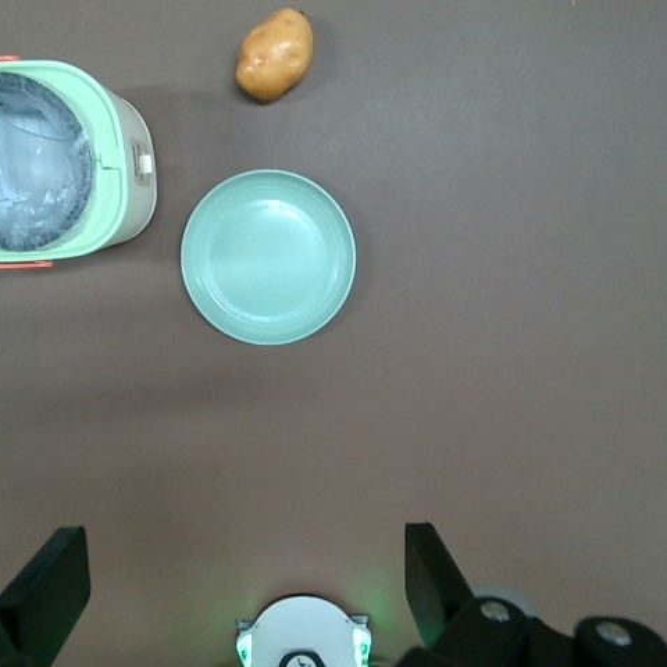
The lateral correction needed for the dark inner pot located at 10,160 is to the left.
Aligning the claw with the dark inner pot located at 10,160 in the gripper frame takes 9 inches to the left and 6 inches up.
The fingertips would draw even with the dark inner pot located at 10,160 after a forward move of 12 inches.
